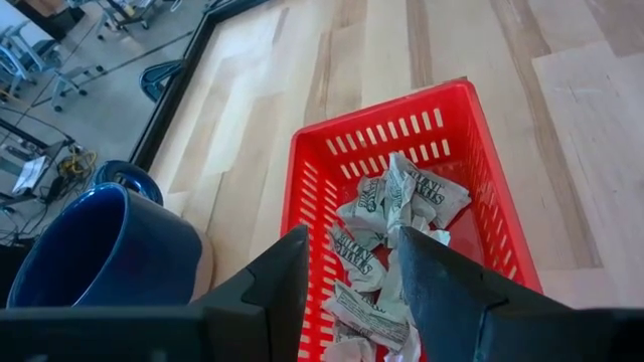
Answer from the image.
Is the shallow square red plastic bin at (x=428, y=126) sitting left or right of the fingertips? Right
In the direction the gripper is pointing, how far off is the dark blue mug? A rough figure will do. 7 centimetres
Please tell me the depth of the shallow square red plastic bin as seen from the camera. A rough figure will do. 20 centimetres
